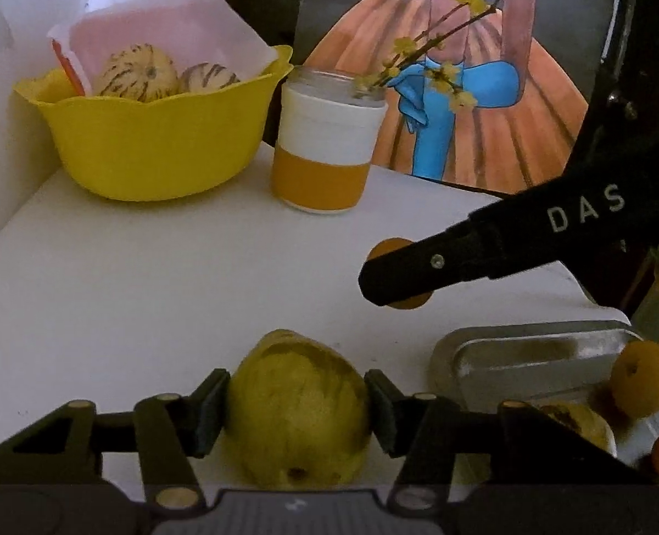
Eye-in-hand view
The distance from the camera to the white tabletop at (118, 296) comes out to 8 inches.
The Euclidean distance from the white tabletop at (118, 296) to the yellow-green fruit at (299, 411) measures 5 inches.
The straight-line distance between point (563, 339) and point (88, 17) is 15 inches.
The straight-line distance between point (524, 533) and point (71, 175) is 13 inches.
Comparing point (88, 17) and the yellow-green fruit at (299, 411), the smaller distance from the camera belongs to the yellow-green fruit at (299, 411).
